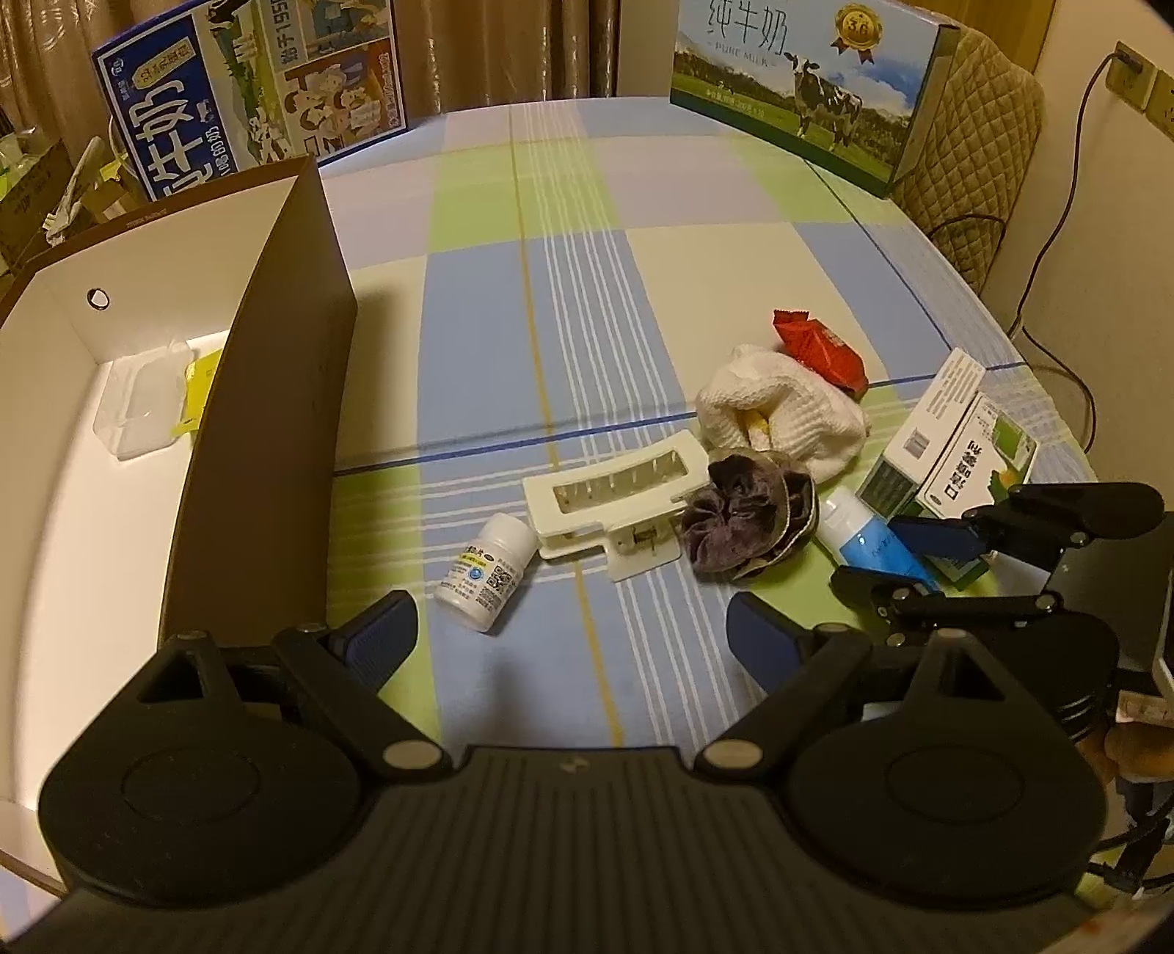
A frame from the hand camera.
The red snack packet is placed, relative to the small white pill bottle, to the right in this shot.
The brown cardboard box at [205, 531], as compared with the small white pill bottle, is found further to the left in the image.
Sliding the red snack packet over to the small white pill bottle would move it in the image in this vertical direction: down.
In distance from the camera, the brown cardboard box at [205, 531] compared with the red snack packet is closer.
